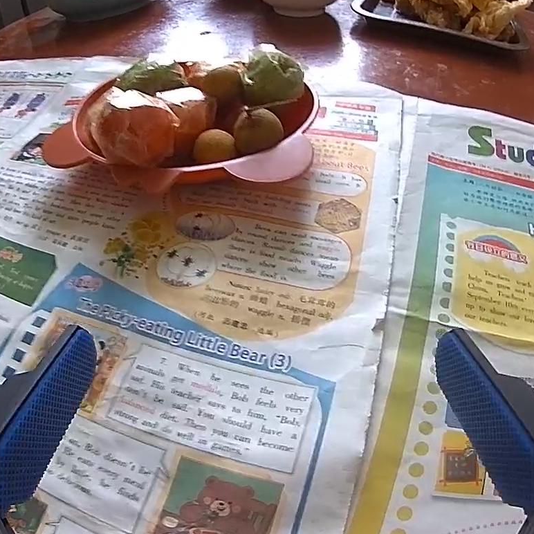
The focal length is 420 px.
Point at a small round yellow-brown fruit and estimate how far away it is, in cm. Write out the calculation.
Location: (214, 144)
Edges: (192, 149), (234, 142)
Size in the image = sqrt((234 - 192)**2 + (149 - 142)**2) = 43 px
True size ~ 2.3 cm
Depth = focal length * true size / size in the image = 420 * 2.3 / 43 = 22.5 cm
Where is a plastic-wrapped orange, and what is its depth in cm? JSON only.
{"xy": [133, 129], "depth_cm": 18.9}
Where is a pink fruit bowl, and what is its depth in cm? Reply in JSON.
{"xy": [68, 147], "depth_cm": 22.5}
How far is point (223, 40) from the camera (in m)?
0.400
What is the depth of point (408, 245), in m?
0.200
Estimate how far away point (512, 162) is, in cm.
24.2
